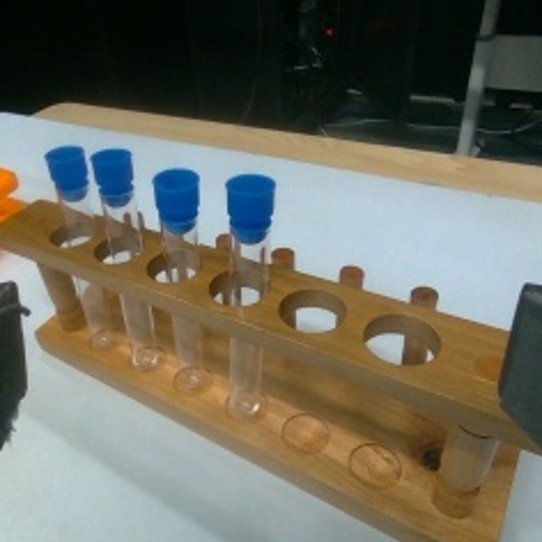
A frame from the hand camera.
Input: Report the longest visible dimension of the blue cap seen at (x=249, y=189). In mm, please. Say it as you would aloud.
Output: twenty-two millimetres
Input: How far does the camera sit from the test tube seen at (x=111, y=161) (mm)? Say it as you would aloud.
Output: one hundred ninety-two millimetres
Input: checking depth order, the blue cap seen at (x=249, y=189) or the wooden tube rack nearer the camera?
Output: the blue cap
